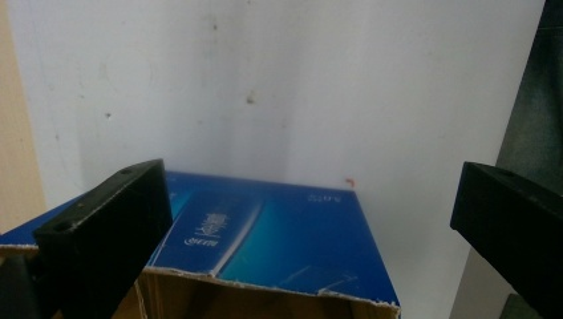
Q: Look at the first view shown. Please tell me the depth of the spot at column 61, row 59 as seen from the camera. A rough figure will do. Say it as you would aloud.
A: Twelve inches.
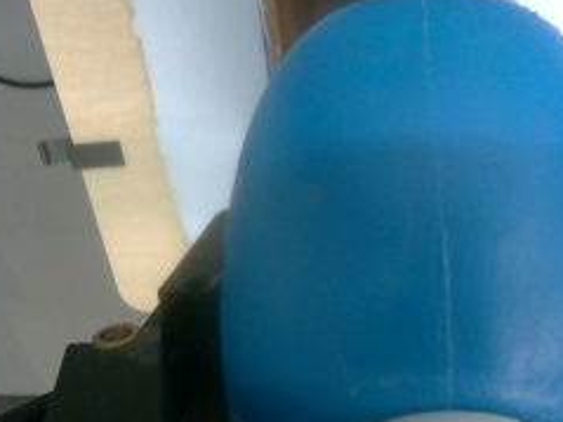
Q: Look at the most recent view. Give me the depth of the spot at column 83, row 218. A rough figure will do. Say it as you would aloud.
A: Forty-six inches.
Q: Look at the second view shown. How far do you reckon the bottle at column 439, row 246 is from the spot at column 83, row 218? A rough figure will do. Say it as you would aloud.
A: Forty-seven inches.
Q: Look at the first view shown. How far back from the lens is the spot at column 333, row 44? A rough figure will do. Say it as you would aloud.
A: Eleven inches.
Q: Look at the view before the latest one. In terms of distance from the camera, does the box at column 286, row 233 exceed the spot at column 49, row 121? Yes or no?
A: No.
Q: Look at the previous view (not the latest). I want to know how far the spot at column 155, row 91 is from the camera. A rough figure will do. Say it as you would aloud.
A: Twelve inches.
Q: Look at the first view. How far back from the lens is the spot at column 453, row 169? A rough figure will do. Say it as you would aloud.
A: Twelve inches.
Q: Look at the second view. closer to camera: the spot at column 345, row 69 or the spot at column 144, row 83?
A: The spot at column 345, row 69.
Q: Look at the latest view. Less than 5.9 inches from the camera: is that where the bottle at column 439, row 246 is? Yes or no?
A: Yes.
